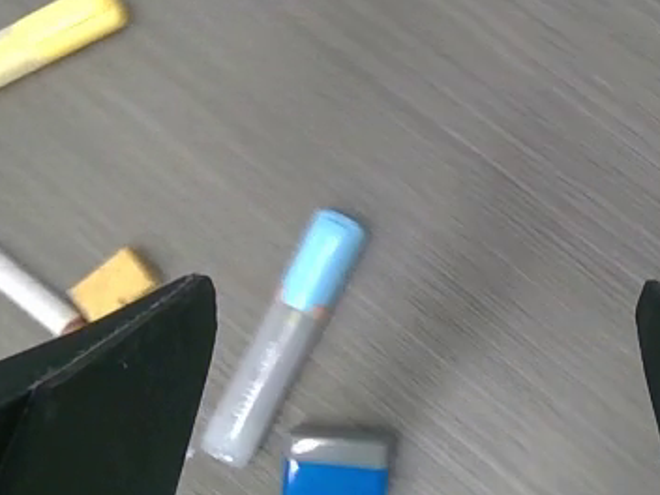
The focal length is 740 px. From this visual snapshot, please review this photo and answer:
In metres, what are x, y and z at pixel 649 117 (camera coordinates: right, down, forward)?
(0.146, -0.060, 0.318)

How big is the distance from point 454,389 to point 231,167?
14.4 cm

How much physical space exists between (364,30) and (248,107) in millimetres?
66

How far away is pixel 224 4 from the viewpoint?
14.01 inches

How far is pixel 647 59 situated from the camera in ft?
1.047

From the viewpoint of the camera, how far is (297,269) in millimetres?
325

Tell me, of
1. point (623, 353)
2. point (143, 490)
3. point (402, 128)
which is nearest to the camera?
point (143, 490)

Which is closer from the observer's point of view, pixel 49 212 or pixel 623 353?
pixel 623 353

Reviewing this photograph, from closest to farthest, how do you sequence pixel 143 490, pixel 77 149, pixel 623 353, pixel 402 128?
pixel 143 490 → pixel 623 353 → pixel 402 128 → pixel 77 149

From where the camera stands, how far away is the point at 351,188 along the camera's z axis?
13.37 inches

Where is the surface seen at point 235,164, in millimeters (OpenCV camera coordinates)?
(-43, -39, 350)

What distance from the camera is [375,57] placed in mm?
342

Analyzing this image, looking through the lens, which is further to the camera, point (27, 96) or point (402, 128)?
point (27, 96)

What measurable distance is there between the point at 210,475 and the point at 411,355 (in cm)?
10.4

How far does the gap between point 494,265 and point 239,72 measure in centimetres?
15.0

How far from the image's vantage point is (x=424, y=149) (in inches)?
13.18

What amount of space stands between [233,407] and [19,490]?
0.803ft

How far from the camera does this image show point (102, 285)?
1.127ft

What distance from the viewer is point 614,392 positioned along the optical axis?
314 millimetres

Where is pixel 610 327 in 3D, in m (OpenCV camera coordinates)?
(0.125, 0.036, 0.316)

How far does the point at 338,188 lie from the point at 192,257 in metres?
0.074

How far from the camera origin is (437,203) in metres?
0.332

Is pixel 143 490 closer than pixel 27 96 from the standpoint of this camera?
Yes
